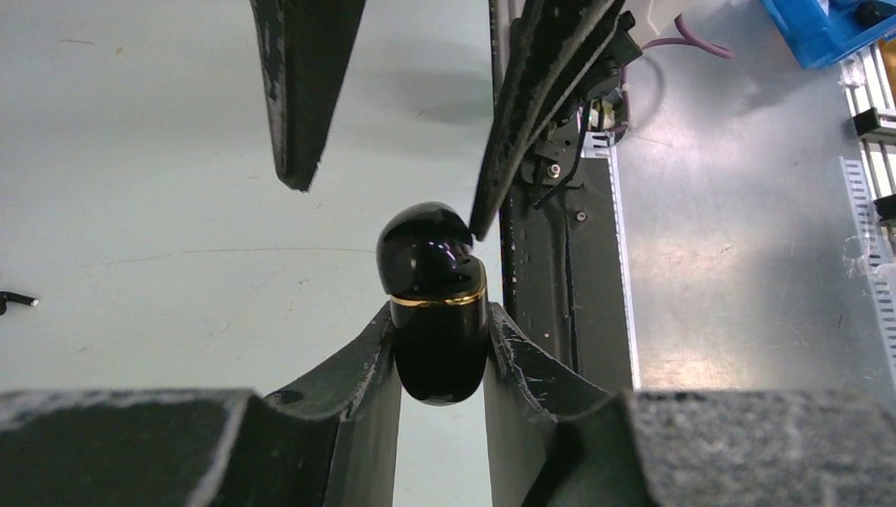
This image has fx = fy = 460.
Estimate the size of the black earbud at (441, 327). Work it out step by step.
True size ~ 4.7 cm
Opposite edges: (419, 205), (455, 401)
Size in the image = sqrt((455 - 419)**2 + (401 - 205)**2) = 199 px
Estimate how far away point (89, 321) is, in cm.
35.2
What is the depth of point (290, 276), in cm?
39.6
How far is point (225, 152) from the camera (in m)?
0.41
